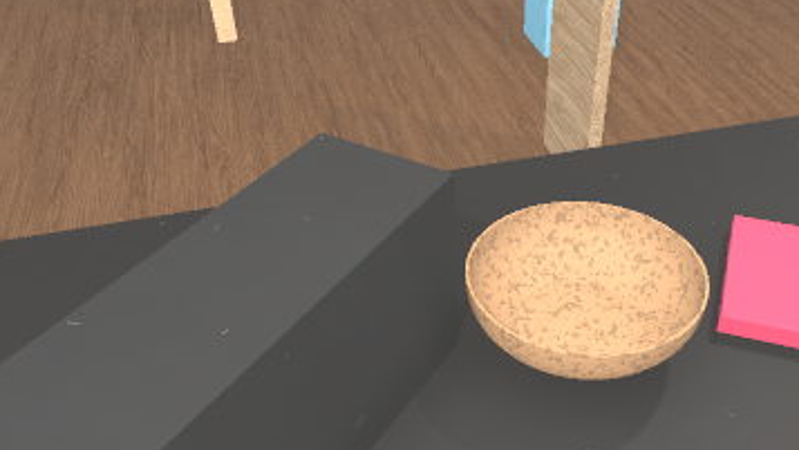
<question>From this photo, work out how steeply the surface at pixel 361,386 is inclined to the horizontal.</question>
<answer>90°</answer>
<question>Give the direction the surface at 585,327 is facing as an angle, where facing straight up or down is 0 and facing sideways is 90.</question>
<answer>0°</answer>
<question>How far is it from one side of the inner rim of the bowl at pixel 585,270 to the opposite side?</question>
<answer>5.5 inches</answer>
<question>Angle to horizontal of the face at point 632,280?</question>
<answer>34°</answer>
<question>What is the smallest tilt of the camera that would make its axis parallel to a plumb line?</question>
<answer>54°</answer>
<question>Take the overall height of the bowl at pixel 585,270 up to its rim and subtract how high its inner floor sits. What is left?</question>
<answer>1.7 inches</answer>
